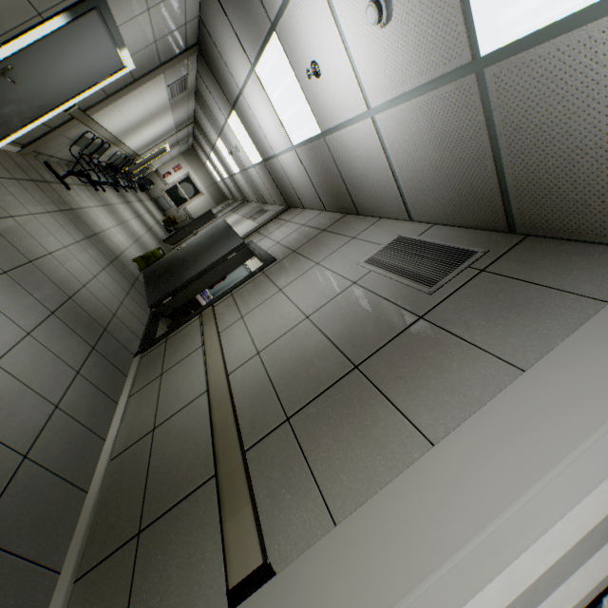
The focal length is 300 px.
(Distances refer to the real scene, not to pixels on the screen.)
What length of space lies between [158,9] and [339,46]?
2.78 metres

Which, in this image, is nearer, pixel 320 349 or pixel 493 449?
pixel 493 449

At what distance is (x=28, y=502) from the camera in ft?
5.66

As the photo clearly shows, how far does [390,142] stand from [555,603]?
9.61ft

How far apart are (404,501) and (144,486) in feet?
5.30

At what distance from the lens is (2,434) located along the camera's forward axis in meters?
1.84

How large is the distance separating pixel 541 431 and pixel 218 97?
6.99 metres

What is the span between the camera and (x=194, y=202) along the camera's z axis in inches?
651

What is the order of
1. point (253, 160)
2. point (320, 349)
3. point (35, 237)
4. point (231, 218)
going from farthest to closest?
point (231, 218) → point (253, 160) → point (35, 237) → point (320, 349)

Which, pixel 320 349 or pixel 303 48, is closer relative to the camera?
pixel 320 349

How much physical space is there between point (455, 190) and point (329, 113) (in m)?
1.53

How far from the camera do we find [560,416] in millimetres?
1041

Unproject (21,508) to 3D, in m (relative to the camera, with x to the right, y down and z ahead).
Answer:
(-1.56, 1.13, 1.68)

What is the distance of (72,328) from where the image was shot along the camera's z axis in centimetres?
310

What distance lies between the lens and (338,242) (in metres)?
3.41

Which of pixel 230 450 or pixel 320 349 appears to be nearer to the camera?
pixel 230 450

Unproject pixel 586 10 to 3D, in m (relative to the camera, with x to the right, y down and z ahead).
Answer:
(1.02, -1.06, 1.10)

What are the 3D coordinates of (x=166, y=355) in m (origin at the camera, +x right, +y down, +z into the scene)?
(-1.53, 0.58, 3.38)

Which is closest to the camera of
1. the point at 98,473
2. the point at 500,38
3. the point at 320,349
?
the point at 500,38

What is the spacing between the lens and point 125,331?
4082 millimetres

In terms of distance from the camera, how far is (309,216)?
4988mm

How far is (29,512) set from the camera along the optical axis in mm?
1700

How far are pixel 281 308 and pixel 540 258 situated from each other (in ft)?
6.35
